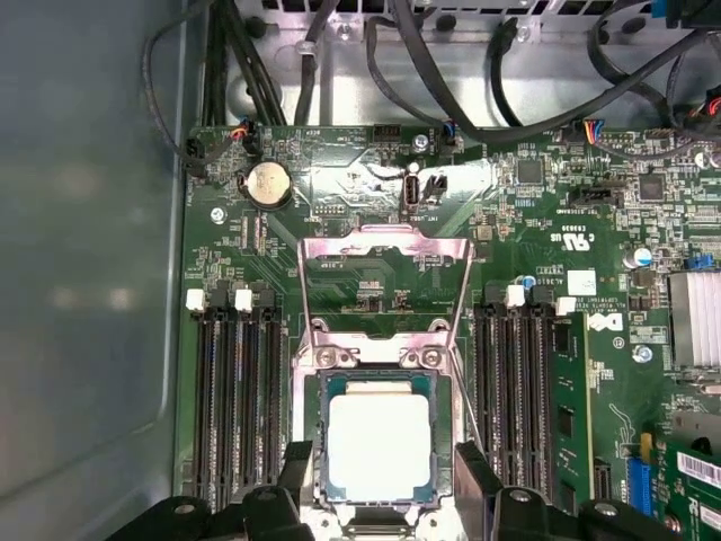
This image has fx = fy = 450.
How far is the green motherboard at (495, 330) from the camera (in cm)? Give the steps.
Actual size ≈ 22.5 cm
Edge pixels: (181, 320), (673, 336)
Size in pixels = √((673 − 181)² + (336 − 320)²) = 492 px
Depth = focal length × actual size / size in pixels = 450 × 22.5 / 492 = 20.6 cm
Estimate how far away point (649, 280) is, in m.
0.202
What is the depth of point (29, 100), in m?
0.115
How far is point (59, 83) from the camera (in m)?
0.126
